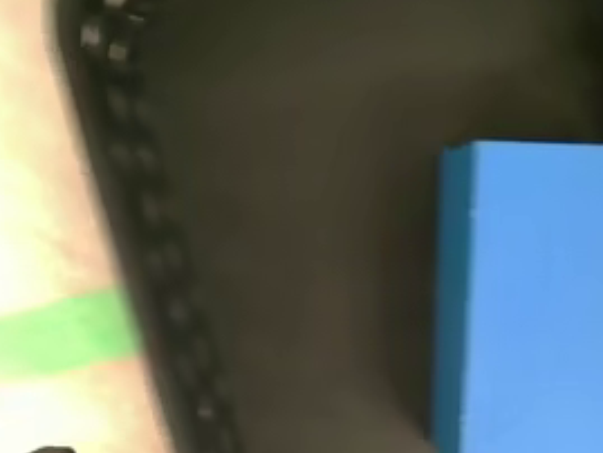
Please report the distance between the lens and the surface at (x=236, y=12).
[a] 423 mm [b] 234 mm
[b] 234 mm
Can you tell how far the surface at (x=483, y=283) is from the camera?
[a] 359 mm [b] 195 mm
[b] 195 mm
Need to know if the surface at (x=483, y=315) is further from the camera than the surface at (x=30, y=135).
[a] No [b] Yes
[a] No
how far the surface at (x=30, y=135) from the surface at (x=276, y=119)
[a] 258 mm [b] 102 mm [c] 162 mm [d] 64 mm
[d] 64 mm
Between the surface at (x=521, y=319) and the surface at (x=146, y=124), what's closest to the camera?
[a] the surface at (x=146, y=124) [b] the surface at (x=521, y=319)
[b] the surface at (x=521, y=319)
